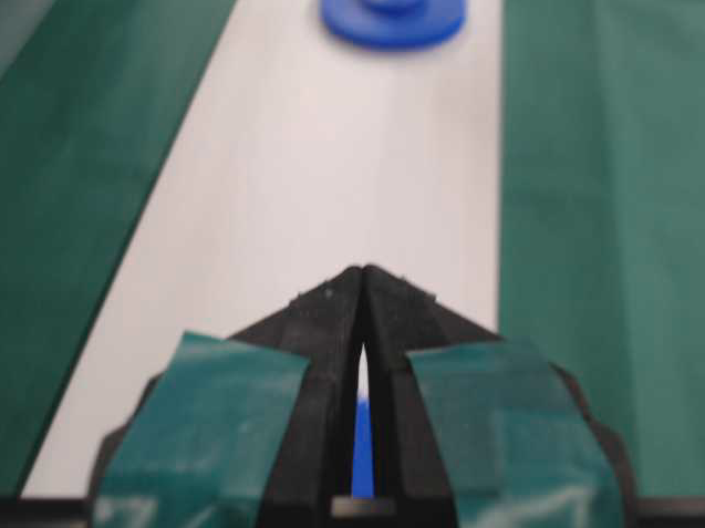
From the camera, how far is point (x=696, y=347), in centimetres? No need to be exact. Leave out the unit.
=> 35
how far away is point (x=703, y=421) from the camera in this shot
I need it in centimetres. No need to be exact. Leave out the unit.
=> 33
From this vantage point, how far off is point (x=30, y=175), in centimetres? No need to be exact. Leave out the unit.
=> 44
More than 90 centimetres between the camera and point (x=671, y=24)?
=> Nope.
